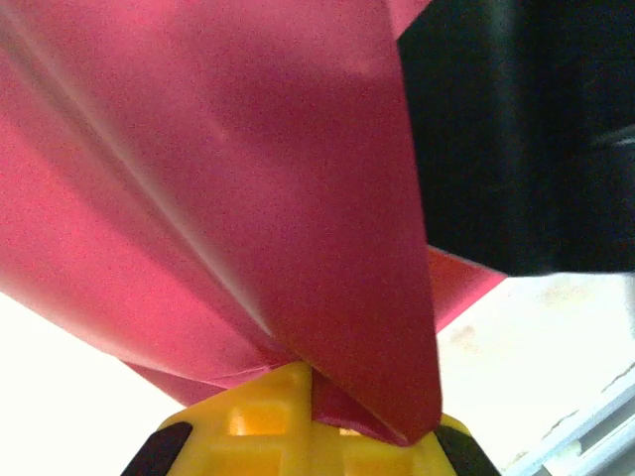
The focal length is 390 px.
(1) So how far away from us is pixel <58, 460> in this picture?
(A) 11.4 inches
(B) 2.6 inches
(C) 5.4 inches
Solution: (C)
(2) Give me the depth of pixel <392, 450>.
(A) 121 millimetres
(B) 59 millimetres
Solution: (B)
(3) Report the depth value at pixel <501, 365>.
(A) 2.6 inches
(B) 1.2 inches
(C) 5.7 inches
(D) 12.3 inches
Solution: (C)
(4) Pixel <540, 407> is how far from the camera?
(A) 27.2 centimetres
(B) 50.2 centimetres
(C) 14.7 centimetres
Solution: (C)
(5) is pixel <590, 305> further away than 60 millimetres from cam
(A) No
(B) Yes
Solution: (B)
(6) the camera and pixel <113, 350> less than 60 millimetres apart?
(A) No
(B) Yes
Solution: (A)
